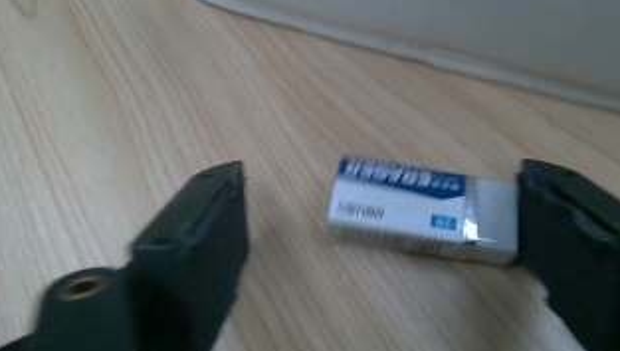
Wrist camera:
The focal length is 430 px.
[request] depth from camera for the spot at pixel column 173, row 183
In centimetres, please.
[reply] roughly 11.7 centimetres
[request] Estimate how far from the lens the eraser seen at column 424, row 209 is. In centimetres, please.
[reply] roughly 9.5 centimetres
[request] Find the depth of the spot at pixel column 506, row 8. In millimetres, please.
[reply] roughly 99 millimetres
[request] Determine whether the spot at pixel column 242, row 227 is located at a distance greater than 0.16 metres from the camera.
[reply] no
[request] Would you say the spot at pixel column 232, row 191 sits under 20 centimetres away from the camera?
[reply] yes
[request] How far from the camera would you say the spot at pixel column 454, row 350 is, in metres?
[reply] roughly 0.092 metres
